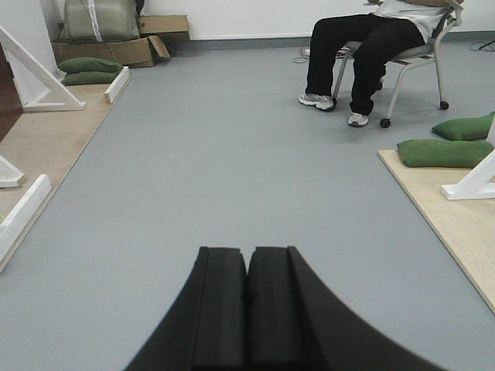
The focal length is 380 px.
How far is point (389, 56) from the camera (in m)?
2.109
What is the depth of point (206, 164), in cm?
198.2
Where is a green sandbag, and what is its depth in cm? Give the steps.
Pixel: (416, 152)
Edge pixels: (444, 167), (445, 140)
Apparent span = √((445 - 444)² + (167 - 140)²) = 27 px
Actual span ≈ 13.9 cm
Distance from the camera = focal length × actual span / apparent span = 380 × 13.9 / 27 = 195.6 cm
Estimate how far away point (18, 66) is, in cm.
255.3
